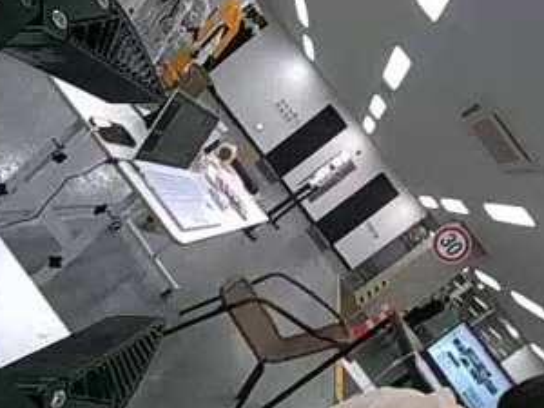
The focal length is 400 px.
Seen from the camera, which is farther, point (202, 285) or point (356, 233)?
point (356, 233)

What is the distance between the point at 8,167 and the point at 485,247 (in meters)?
7.233

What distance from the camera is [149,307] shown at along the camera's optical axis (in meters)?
2.035

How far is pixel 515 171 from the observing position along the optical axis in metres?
3.873

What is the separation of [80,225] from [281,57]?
7.133 metres

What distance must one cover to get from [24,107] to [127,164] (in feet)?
5.555

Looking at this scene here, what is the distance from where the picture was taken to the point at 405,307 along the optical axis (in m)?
7.606

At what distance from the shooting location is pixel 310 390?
297.8 centimetres

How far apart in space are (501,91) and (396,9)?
148.8 centimetres

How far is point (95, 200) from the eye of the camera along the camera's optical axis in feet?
7.679

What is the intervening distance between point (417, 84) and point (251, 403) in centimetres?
417.6

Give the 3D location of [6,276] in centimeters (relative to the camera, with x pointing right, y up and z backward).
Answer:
(-28.4, -7.8, -44.7)

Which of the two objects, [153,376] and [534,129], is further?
[534,129]

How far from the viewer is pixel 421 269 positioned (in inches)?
297.88

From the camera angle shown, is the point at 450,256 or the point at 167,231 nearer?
the point at 167,231

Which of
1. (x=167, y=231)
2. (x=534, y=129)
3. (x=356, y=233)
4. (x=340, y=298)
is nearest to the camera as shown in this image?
(x=167, y=231)

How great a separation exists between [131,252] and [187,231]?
1.244 meters

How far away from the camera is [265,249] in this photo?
16.196 ft

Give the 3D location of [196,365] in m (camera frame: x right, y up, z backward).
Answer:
(-0.375, -0.818, -2.023)

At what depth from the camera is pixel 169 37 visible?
5070 millimetres

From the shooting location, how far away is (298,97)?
8.441 meters

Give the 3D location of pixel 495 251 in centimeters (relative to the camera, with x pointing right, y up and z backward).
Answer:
(384.6, -81.2, -641.3)

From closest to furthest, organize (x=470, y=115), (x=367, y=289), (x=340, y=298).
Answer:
(x=470, y=115), (x=340, y=298), (x=367, y=289)
